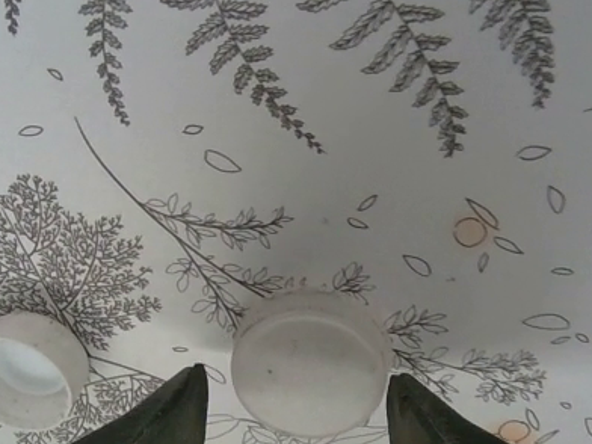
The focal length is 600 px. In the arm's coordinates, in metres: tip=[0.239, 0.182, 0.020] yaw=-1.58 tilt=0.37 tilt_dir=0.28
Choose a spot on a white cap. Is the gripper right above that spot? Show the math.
White cap: pixel (310, 357)
Going straight down, the gripper lands at: (296, 383)
Gap right in the picture: about 0.003 m
Gap up in the picture: about 0.010 m
Picture right, in the arm's axes = (cos(yaw), sin(yaw)) = (cos(-1.58), sin(-1.58)) = (-0.009, -1.000)
Picture up, in the arm's axes = (-sin(yaw), cos(yaw)) = (1.000, -0.009)
Move = gap right * picture right + gap up * picture up = 0.003 * (-0.009, -1.000) + 0.010 * (1.000, -0.009) = (0.010, -0.003) m
Target = tip + move = (0.239, 0.182) + (0.010, -0.003) = (0.249, 0.179) m
Distance to move = sqrt(0.010^2 + (-0.003)^2) = 0.010 m
Lined up (within 0.02 m)? 0.010 < 0.02, so yes
